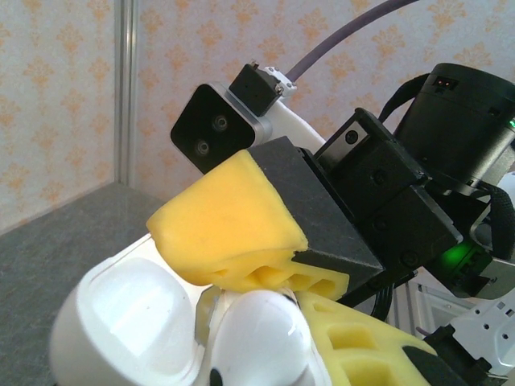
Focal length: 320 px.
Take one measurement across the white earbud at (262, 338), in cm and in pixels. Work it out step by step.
True size ≈ 1.8 cm
Edge pixels: (216, 338), (311, 338)
Apparent size = 311 - 216 = 95 px
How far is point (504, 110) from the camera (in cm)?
15.5
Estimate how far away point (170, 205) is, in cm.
7.9
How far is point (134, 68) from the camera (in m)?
0.743
